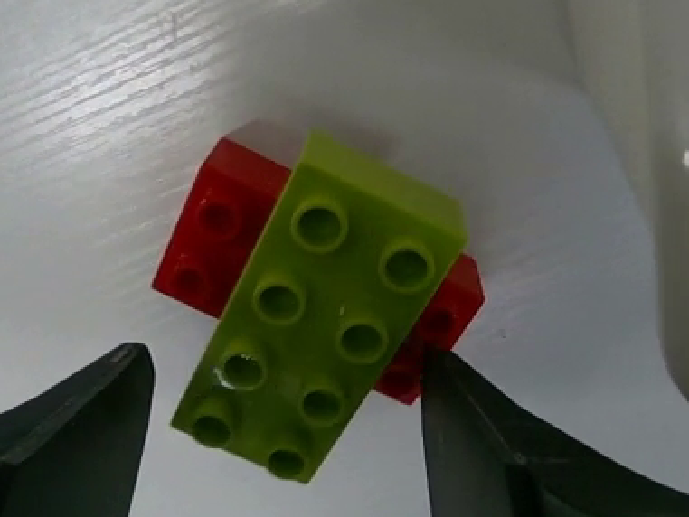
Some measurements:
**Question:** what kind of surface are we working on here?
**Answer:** A pale, whitish, smooth surface

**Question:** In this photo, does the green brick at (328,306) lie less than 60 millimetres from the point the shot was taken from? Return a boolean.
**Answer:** false

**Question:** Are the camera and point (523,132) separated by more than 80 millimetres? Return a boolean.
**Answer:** true

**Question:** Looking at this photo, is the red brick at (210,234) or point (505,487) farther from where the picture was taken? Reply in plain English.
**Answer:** The more distant is the red brick at (210,234).

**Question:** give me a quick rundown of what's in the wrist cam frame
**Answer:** Two dark gripper fingers are positioned around a green studded toy brick that sits across a red one.

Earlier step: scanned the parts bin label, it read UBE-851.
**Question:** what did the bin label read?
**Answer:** UBE-851

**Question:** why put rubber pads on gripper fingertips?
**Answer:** They add friction so the gripper can hold parts without squeezing as hard.

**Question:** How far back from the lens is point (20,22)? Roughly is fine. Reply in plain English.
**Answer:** Maybe 146 millimetres.

